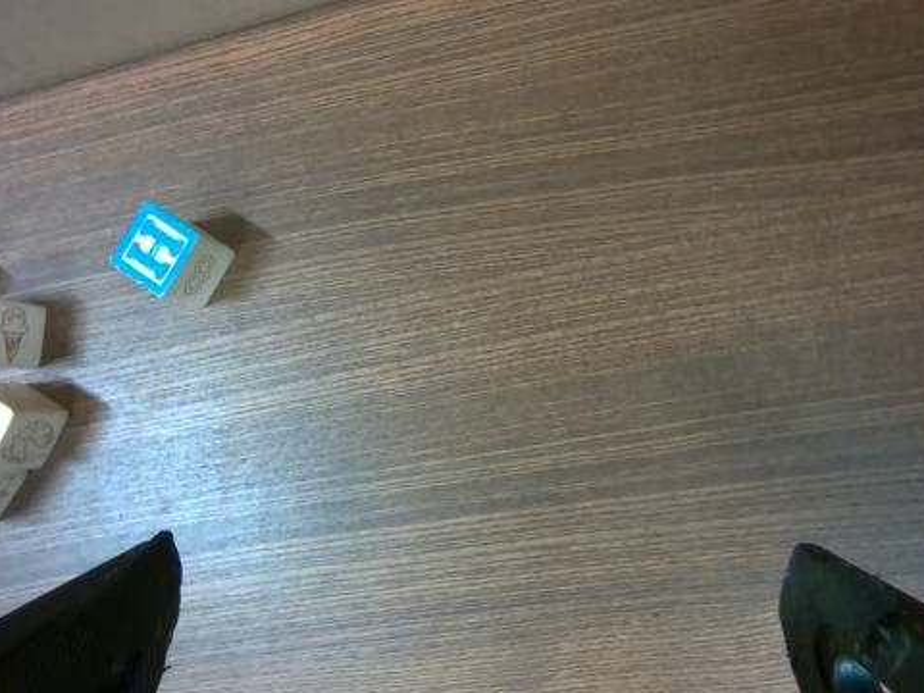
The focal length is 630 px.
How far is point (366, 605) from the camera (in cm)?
25.6
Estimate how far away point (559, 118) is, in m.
0.266
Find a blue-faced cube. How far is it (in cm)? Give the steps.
Location: (172, 258)
Opposite edges: (152, 291), (190, 226)
Span in the image = sqrt((190 - 152)^2 + (291 - 226)^2) = 75 px
Physical span ≈ 3.0 cm
Distance = focal length * physical span / span in the image = 630 * 3.0 / 75 = 25.2 cm
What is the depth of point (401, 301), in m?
0.267
